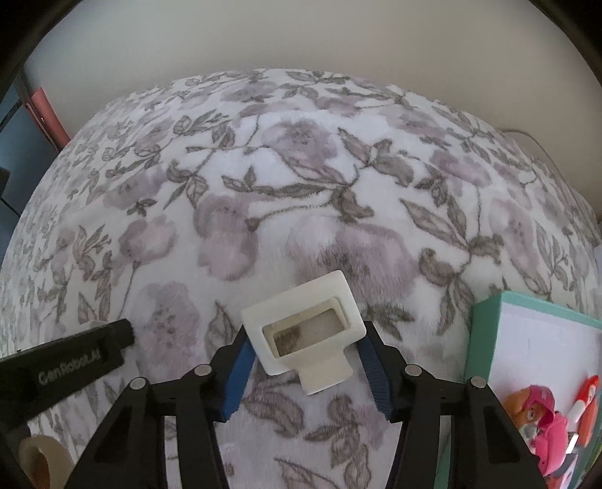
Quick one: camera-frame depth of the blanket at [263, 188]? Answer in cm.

It's 16.3 centimeters away.

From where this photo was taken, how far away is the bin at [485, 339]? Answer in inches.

Depth: 3.7 inches.

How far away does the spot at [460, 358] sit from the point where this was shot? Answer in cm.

It's about 11.1 centimeters away.

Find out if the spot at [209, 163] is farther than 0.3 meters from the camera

no

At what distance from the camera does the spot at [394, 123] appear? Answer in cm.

Estimated at 19.3 centimeters.

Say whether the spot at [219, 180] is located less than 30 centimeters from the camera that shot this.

yes

